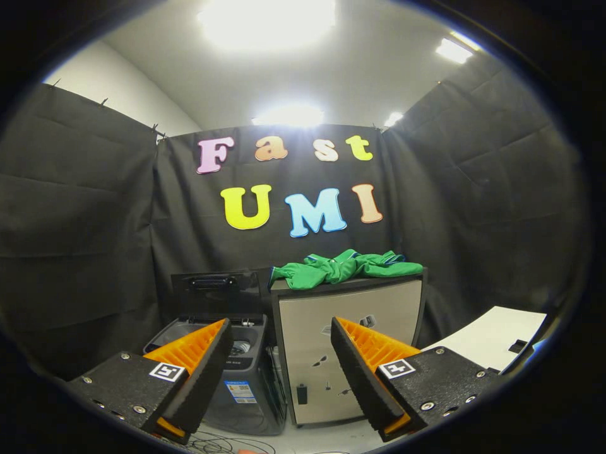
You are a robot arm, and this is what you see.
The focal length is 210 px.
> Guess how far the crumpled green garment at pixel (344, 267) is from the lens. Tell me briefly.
The distance from the camera to the crumpled green garment at pixel (344, 267) is 46.0 cm.
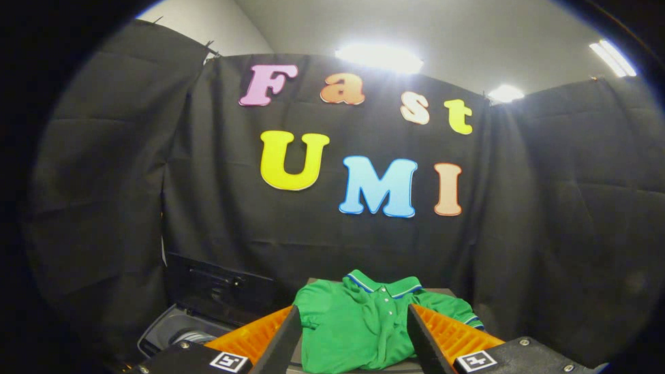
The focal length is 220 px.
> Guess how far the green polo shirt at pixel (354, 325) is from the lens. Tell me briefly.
The distance from the camera to the green polo shirt at pixel (354, 325) is 29.7 cm.
